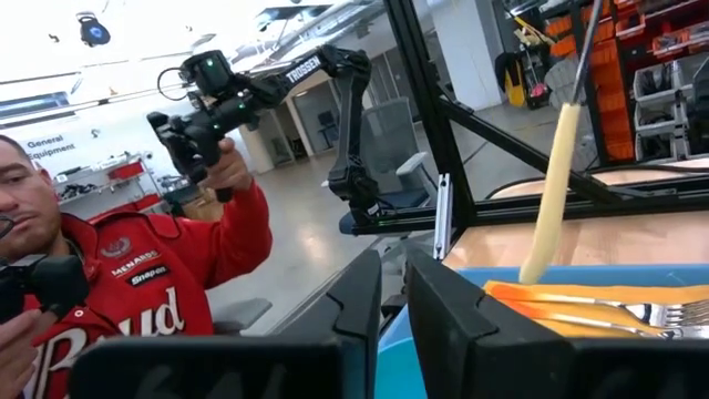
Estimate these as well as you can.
How should I move, left or right, to get my gripper in line with the fork at (680, 315)?
(a) right
(b) left
(a)

The fork at (680, 315): still ahead of the fingertips after they advance 110 millimeters in the direction they face?
(a) No
(b) Yes
(b)

